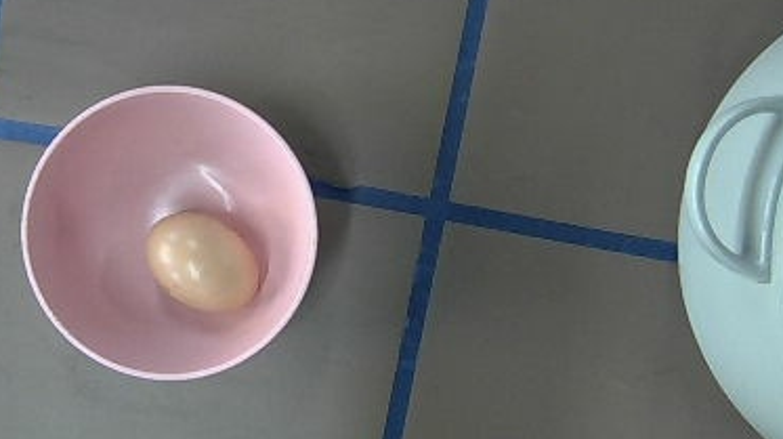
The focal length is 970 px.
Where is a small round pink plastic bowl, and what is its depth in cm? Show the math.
Location: (156, 152)
Edge pixels: (22, 233), (315, 233)
Size in pixels = 315 - 22 = 293 px
True size ≈ 13.5 cm
Depth = focal length * true size / size in pixels = 970 * 13.5 / 293 = 44.7 cm
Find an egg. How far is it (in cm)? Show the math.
Location: (202, 261)
Edge pixels: (161, 221), (244, 304)
Size in pixels = sqrt((244 - 161)^2 + (304 - 221)^2) = 117 px
True size ≈ 5.7 cm
Depth = focal length * true size / size in pixels = 970 * 5.7 / 117 = 47.3 cm
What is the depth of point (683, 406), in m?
0.501
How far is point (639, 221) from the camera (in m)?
0.496
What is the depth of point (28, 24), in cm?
49.3
